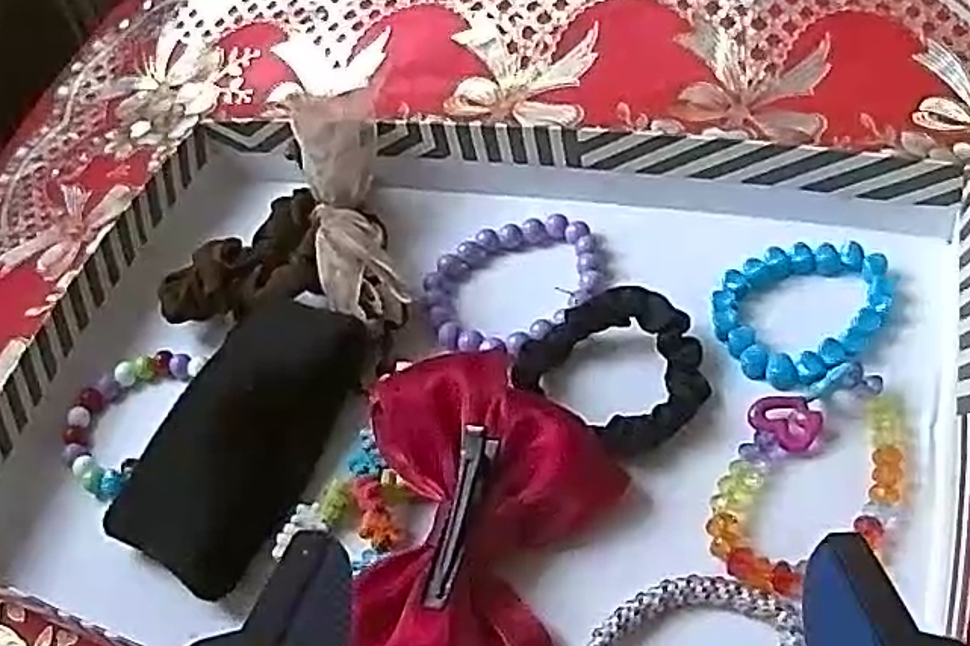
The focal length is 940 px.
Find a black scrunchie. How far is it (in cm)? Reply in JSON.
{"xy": [627, 434], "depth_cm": 28.7}
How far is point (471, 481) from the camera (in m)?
0.263
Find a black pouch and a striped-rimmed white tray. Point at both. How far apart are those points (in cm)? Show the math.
Black pouch: pixel (239, 442), depth ≈ 28.2 cm
Striped-rimmed white tray: pixel (677, 209), depth ≈ 35.7 cm
Gap across the image ≈ 16.7 cm
Depth gap = 35.7 − 28.2 = 7.5 cm
Total distance = √(gap across the image² + depth gap²) = √(16.7² + 7.5²) = 18.3 cm
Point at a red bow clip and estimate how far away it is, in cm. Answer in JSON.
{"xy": [518, 475], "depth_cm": 27.1}
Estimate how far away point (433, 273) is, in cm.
35.9
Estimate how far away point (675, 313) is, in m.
0.304
